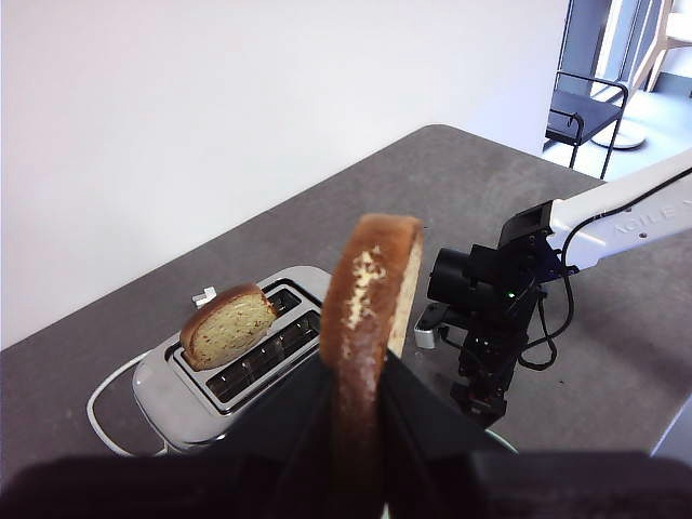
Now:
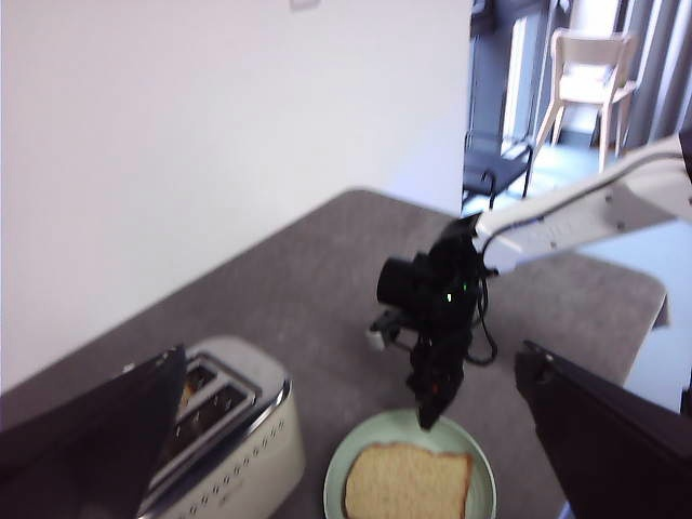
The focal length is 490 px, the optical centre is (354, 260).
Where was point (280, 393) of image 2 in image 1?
hidden
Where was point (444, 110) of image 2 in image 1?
[538, 43]
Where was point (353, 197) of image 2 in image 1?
[431, 135]
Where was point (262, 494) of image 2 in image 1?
hidden
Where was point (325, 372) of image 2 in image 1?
hidden
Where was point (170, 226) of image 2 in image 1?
[250, 153]
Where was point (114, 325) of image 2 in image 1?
[194, 246]
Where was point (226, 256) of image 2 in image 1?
[301, 187]
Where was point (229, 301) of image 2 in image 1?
[303, 232]
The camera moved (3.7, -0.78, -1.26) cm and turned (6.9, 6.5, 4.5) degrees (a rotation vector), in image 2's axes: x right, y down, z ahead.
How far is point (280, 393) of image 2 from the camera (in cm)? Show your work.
Same point in image 1: hidden, so can't triangulate
Depth ≈ 54.1 cm
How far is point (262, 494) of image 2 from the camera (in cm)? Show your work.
Same point in image 1: hidden, so can't triangulate
Depth ≈ 55.4 cm
